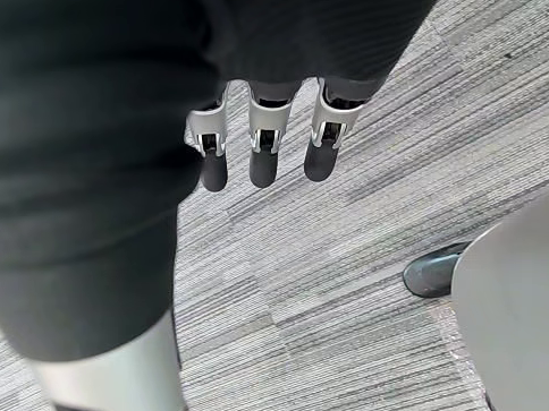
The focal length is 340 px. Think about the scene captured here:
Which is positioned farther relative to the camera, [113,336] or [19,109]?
[113,336]

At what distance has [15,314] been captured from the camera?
57 mm

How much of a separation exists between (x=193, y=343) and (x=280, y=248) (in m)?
0.29

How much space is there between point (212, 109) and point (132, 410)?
111 mm

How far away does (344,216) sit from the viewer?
633 mm

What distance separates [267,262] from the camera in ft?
2.23

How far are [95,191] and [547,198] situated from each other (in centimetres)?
20.8

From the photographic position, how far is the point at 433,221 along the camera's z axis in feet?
1.92

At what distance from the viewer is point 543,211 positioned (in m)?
0.18

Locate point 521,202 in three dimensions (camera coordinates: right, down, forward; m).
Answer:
(0.367, -0.004, 0.549)

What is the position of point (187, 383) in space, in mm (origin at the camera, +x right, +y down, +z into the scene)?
(-189, 391, 727)

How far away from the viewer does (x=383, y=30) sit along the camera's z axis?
0.275ft

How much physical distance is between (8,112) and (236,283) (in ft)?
2.24

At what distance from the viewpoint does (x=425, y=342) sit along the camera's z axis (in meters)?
0.58

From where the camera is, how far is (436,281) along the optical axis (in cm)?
56.1

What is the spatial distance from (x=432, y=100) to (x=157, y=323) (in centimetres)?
63.0

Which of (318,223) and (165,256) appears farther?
(318,223)

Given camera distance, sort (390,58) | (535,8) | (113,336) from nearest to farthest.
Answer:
(113,336)
(390,58)
(535,8)

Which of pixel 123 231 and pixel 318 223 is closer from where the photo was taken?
pixel 123 231

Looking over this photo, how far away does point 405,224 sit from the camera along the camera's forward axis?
0.60 m

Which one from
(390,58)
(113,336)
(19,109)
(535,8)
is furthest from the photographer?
(535,8)

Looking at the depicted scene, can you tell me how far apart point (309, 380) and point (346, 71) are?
25.82 inches

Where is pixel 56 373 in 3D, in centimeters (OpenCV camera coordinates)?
(-4.4, 3.4, 6.5)
